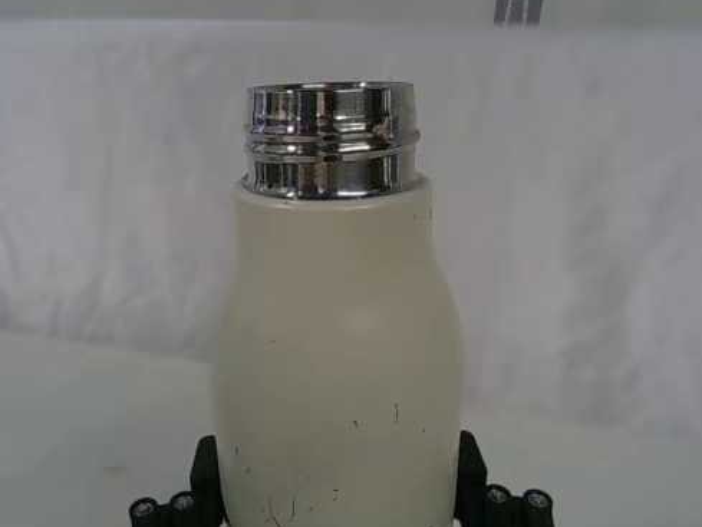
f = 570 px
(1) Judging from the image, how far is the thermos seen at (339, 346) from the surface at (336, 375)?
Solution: 0.006 metres
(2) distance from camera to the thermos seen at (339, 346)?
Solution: 0.119 metres.
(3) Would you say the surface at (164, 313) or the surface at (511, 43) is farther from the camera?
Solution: It's the surface at (164, 313).
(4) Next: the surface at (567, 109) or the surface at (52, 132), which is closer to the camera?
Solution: The surface at (567, 109) is closer to the camera.
